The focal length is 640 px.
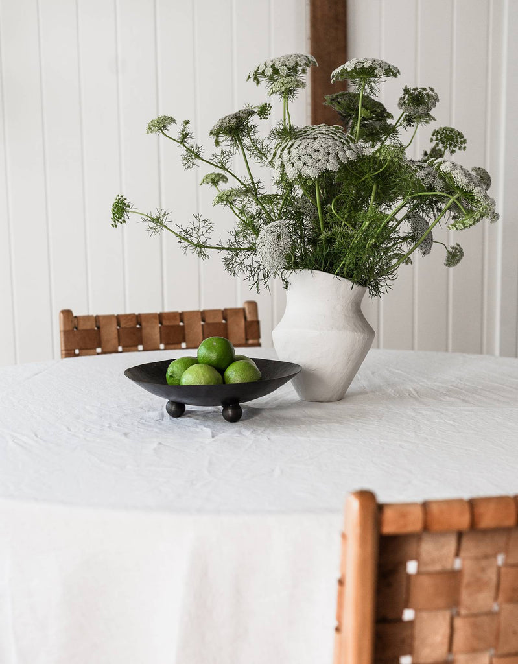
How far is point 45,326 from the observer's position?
9.11 feet

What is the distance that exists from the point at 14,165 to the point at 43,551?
2.34 m

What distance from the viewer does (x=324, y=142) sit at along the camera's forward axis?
1.08 meters

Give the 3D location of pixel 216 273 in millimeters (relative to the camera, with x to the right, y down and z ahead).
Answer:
(-184, -257, 2799)

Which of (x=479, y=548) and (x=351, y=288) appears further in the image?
(x=351, y=288)

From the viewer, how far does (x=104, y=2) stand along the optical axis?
265 centimetres

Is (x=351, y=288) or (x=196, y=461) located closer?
(x=196, y=461)

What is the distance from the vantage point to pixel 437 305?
2.91m

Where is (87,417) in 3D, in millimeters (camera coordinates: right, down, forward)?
(-300, 150, 1116)

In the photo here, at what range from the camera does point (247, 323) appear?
2.11 m

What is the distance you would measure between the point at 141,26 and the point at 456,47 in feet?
4.46

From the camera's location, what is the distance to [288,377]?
3.58 ft

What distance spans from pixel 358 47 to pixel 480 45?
21.4 inches

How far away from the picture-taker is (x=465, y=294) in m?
2.92

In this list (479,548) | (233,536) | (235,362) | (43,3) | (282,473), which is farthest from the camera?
(43,3)

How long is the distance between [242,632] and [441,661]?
27cm

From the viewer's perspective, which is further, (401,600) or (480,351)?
(480,351)

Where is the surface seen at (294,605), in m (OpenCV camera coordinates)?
(0.04, 0.29, 0.67)

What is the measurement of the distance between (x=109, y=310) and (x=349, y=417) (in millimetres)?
1860

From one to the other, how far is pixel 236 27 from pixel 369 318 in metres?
1.38

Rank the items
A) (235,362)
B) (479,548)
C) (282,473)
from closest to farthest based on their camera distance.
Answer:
(479,548), (282,473), (235,362)

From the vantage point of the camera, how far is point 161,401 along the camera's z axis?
1244 mm

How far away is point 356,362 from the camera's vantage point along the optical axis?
4.10ft
